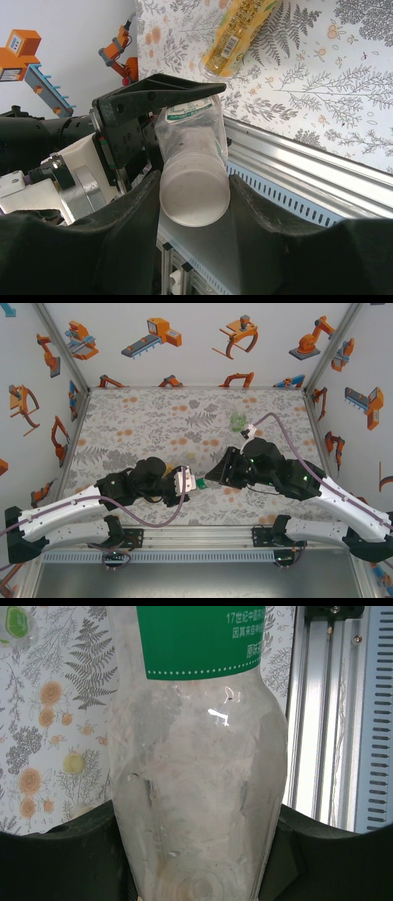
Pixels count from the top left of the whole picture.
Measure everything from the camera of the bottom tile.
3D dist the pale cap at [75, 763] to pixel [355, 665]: 42.0 centimeters
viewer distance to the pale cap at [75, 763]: 37.1 centimeters
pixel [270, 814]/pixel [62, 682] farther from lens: pixel [62, 682]
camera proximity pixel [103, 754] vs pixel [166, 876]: pixel [166, 876]
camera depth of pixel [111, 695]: 37.3 centimeters
